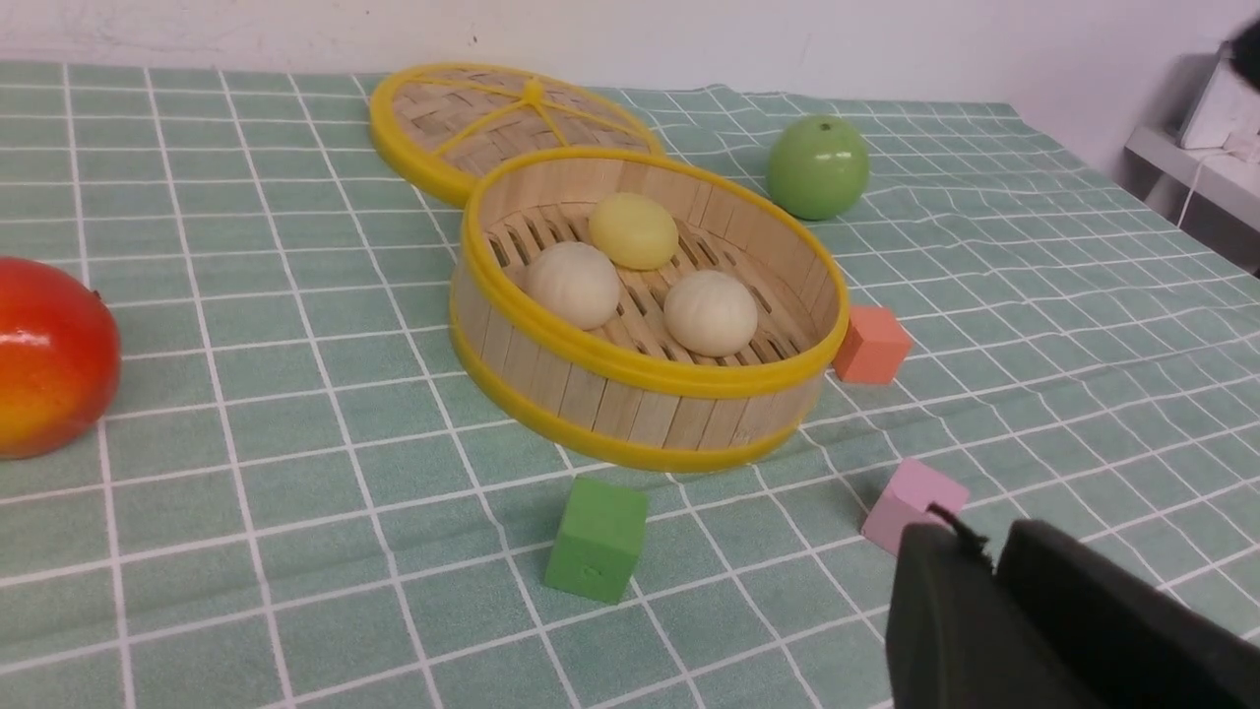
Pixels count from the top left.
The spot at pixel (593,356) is 5.9 cm above the work surface.
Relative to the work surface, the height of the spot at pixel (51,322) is 6.2 cm.
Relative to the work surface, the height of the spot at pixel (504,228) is 3.3 cm.
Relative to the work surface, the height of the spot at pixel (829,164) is 5.5 cm.
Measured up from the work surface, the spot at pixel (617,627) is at 0.0 cm.
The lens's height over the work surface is 31.0 cm.
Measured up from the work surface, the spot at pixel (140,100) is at 0.0 cm.
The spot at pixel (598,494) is 3.4 cm above the work surface.
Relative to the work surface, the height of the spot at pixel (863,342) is 3.9 cm.
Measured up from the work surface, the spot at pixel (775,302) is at 3.1 cm.
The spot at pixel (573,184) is 4.4 cm above the work surface.
